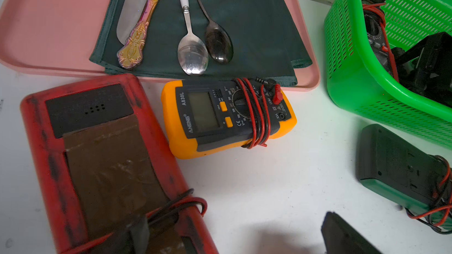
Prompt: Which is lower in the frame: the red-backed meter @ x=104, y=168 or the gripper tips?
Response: the gripper tips

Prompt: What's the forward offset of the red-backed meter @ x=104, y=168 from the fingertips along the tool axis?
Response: 43 mm

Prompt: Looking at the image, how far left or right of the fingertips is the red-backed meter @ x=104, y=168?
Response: 98 mm left

